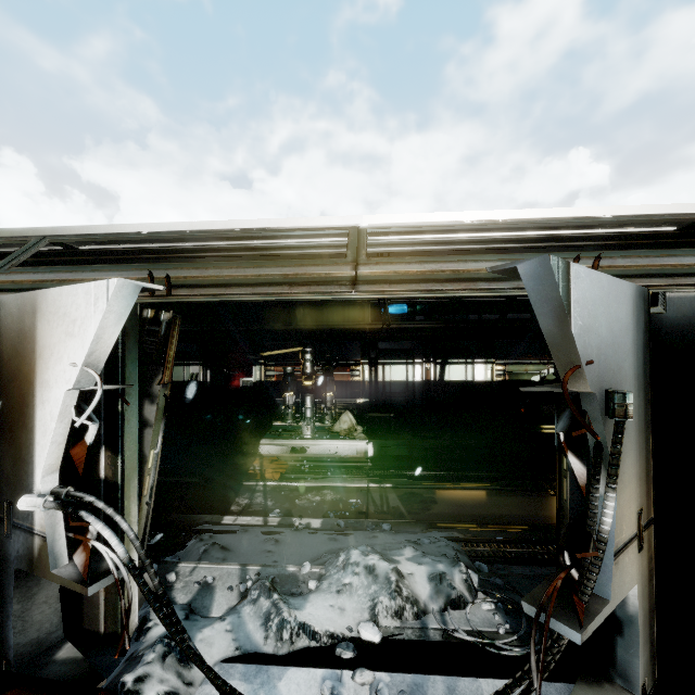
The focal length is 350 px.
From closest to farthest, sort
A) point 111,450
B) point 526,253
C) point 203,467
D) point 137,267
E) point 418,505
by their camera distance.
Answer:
point 111,450 → point 526,253 → point 137,267 → point 418,505 → point 203,467

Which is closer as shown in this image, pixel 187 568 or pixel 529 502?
pixel 187 568

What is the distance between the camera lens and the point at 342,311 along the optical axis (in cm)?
937

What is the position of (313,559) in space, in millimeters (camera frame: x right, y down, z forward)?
(-429, 2661, 4355)

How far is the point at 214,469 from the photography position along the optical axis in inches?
305

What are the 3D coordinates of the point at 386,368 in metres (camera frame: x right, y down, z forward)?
(1.21, 0.66, 10.88)

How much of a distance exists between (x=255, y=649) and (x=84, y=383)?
2339mm

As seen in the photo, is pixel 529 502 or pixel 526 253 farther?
pixel 529 502

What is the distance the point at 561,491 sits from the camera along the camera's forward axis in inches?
110

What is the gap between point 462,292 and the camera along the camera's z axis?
2.76 m

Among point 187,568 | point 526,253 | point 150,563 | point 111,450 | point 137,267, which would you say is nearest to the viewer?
point 150,563

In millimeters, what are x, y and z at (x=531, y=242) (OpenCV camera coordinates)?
(2253, -1283, 4254)

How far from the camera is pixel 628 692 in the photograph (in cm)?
220

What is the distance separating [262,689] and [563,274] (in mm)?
3184

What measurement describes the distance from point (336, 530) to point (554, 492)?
174 inches

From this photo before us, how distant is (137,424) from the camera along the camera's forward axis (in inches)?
113

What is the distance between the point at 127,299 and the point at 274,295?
1.08 metres

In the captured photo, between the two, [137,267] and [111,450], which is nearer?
[111,450]

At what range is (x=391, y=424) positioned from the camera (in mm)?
9711

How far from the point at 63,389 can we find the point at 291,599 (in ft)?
8.34

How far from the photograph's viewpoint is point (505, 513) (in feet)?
19.2

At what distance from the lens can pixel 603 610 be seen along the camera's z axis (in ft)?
6.09

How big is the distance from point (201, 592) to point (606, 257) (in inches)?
189
